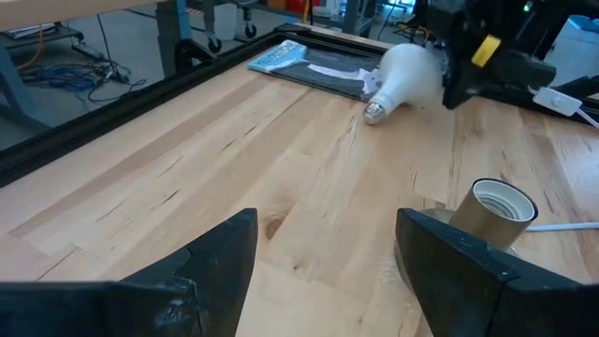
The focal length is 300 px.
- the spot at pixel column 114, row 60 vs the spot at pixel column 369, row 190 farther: the spot at pixel column 114, row 60
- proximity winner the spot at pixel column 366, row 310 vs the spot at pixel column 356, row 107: the spot at pixel column 366, row 310
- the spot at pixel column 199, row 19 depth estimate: 2.54 m
